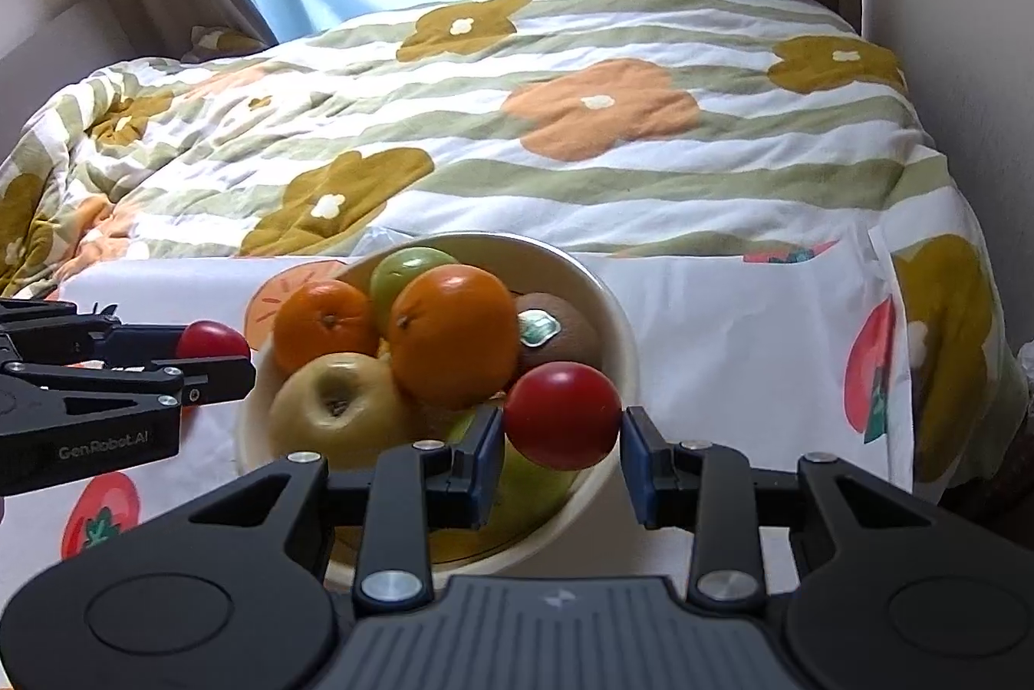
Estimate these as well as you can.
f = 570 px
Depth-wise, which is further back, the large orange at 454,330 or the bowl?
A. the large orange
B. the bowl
B

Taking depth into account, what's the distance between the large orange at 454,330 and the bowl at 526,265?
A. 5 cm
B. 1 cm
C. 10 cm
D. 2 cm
C

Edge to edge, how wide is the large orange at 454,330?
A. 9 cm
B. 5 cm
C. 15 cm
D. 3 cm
B

